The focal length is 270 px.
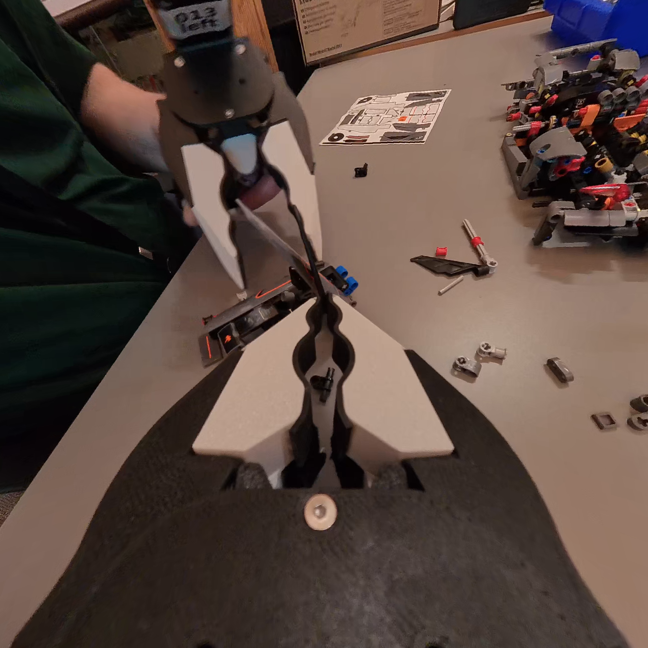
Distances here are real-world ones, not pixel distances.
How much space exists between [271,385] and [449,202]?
27.3 centimetres

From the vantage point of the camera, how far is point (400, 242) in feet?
0.831

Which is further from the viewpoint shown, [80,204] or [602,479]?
[80,204]

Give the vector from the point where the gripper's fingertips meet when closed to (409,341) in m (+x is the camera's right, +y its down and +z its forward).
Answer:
(0.061, 0.027, 0.044)

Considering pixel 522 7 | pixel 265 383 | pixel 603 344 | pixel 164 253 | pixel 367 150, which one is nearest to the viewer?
pixel 265 383

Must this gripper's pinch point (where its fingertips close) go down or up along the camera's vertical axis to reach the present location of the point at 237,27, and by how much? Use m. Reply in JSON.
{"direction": "up", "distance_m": 0.587}

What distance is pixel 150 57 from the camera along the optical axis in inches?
91.46

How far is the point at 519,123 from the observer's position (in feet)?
1.053

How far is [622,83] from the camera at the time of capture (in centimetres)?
25.0

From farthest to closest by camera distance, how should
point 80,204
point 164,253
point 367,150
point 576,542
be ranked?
point 367,150 > point 164,253 > point 80,204 > point 576,542

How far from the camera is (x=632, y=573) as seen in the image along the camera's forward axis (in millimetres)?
114

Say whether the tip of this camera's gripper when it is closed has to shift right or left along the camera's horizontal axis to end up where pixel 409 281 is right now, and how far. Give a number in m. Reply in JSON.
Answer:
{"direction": "right", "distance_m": 0.071}

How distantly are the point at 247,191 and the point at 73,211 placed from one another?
0.473 feet

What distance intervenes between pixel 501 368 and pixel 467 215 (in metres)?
0.156

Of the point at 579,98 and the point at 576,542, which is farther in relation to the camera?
the point at 579,98

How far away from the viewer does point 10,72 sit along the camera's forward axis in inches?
7.93

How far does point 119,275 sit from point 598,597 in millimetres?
371

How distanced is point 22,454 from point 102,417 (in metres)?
0.140

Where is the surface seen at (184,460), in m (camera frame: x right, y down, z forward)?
(-0.031, 0.031, 0.061)

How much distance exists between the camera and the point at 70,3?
0.489 m

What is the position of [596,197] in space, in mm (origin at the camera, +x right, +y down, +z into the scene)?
(194, -90, 194)

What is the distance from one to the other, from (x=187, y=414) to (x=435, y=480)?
0.062 meters

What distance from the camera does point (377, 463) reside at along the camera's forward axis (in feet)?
0.226

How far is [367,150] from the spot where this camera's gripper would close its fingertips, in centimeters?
30.8

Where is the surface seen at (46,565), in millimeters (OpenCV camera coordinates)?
(-167, 145, 163)

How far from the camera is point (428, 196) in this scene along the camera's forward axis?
0.282 meters

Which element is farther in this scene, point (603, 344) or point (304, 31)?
point (304, 31)
